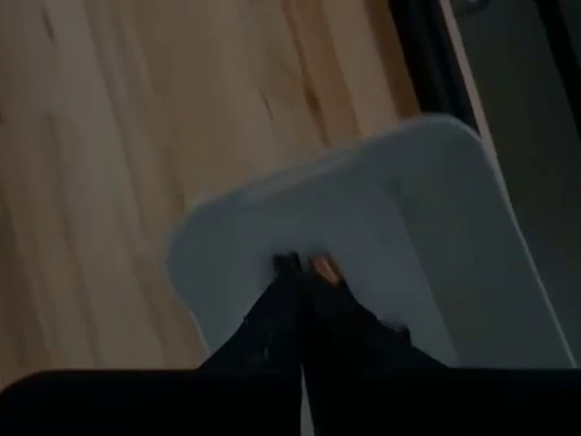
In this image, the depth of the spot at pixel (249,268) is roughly 22cm.
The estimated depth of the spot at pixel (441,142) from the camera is 17cm.
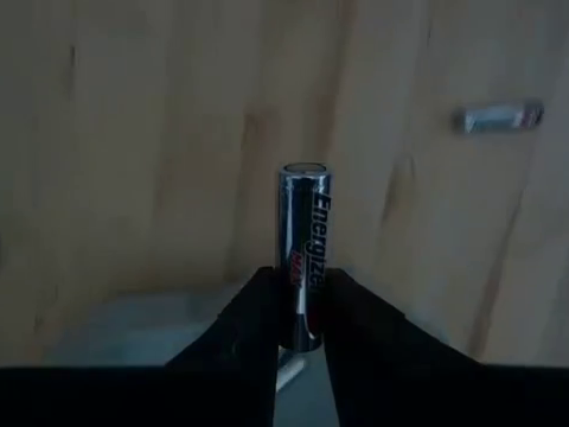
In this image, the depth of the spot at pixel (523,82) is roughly 23cm.
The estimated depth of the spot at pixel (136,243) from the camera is 21cm.
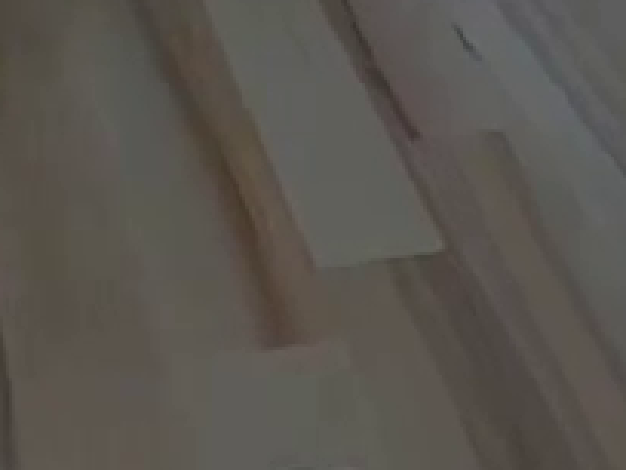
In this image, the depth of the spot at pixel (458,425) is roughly 26cm.
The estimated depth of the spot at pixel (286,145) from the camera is 34cm.
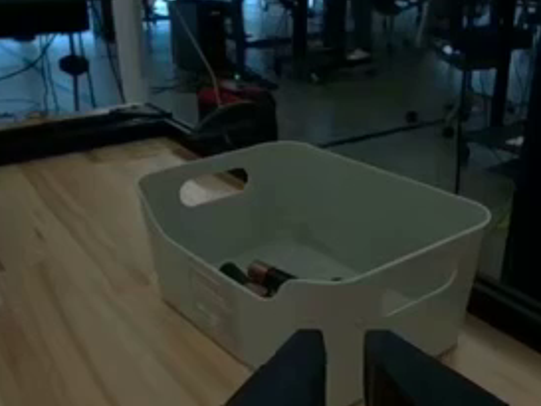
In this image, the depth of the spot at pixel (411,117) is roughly 334cm.
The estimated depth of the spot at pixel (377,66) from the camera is 412cm.
